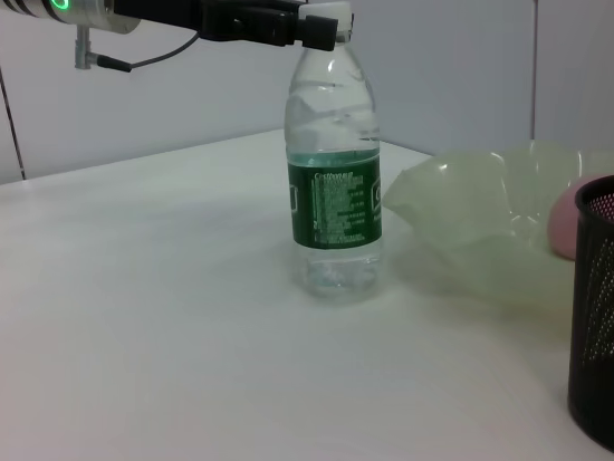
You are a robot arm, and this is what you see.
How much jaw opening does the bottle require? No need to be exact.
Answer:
6 centimetres
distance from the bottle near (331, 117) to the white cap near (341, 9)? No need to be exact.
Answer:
6 centimetres
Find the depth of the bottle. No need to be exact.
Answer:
41 centimetres
